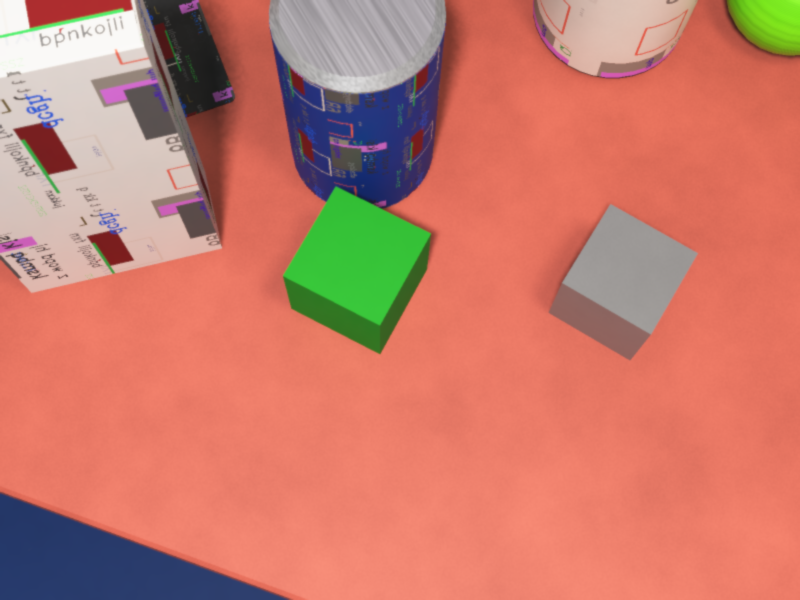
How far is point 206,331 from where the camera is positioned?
1.668ft

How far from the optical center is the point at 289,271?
470mm

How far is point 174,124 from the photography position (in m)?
0.40

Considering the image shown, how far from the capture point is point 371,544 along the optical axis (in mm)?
481

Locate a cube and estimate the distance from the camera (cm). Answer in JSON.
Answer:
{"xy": [357, 269], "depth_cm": 47.0}

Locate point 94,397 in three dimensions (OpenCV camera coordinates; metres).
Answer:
(-0.134, 0.043, 0.498)

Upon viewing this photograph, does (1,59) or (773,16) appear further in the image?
(773,16)

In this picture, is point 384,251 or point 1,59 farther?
point 384,251

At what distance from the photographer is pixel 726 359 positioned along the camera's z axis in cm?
50.8

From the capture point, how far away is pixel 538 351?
508 millimetres

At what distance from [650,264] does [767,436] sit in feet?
0.31

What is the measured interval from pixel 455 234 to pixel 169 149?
0.15 m

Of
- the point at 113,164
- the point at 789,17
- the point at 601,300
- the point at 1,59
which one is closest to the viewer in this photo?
the point at 1,59

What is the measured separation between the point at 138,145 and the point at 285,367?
0.442 feet

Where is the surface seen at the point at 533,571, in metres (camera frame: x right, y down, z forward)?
(0.056, 0.114, 0.478)

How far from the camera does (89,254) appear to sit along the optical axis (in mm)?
488

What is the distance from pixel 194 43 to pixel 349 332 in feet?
0.55

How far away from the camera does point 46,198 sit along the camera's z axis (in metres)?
0.43
